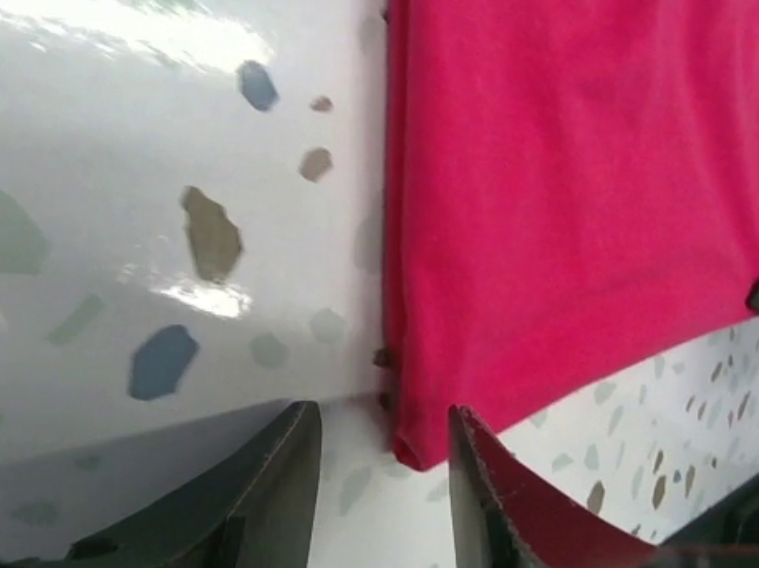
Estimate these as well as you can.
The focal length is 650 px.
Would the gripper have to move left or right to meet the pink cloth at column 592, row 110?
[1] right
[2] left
[1]
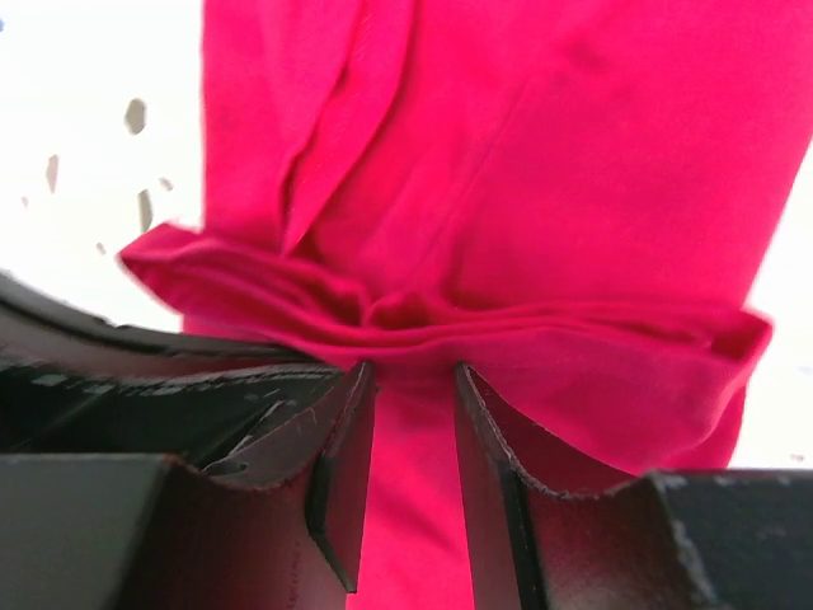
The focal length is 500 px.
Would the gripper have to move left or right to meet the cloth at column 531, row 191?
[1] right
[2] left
[1]
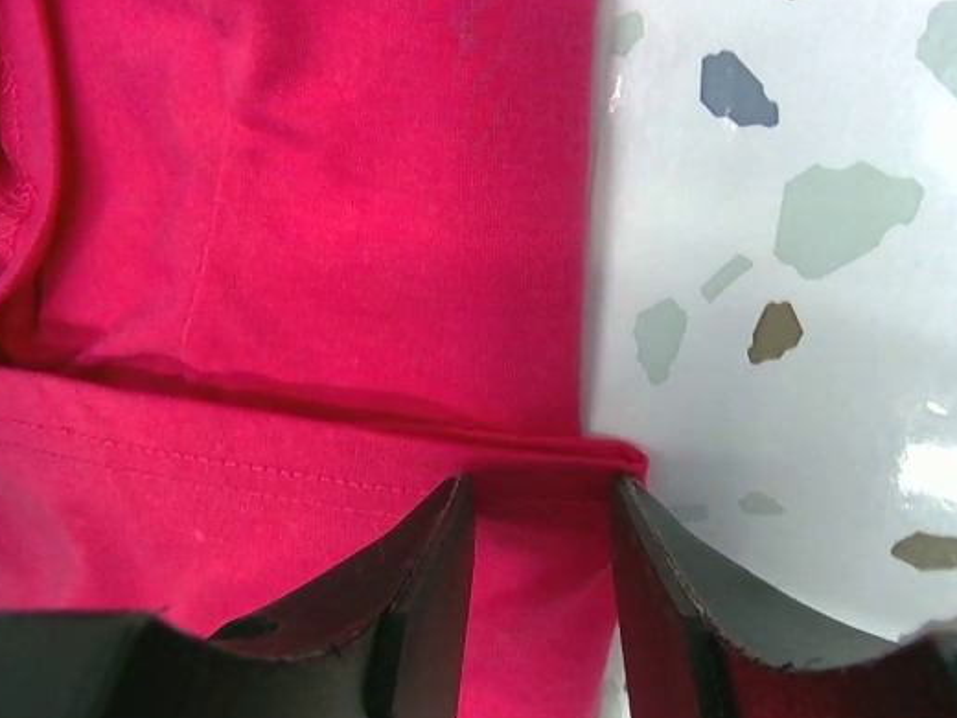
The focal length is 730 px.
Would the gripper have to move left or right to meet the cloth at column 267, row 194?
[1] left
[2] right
[1]
